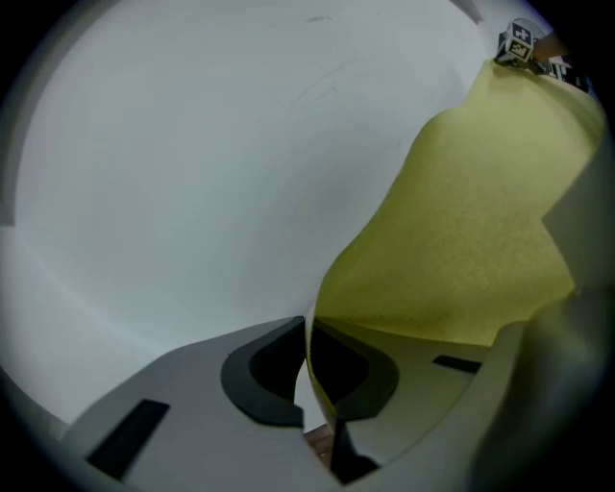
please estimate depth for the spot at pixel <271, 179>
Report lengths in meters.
Around 0.169 m
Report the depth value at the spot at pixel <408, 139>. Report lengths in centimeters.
Around 20.8 cm
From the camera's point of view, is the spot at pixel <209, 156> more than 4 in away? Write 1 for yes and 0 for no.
1
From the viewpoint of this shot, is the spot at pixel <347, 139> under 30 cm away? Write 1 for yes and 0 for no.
1
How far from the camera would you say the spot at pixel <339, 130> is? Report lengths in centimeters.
Around 16.6 cm
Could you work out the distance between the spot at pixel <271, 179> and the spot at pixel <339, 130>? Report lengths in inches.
Around 4.7 in
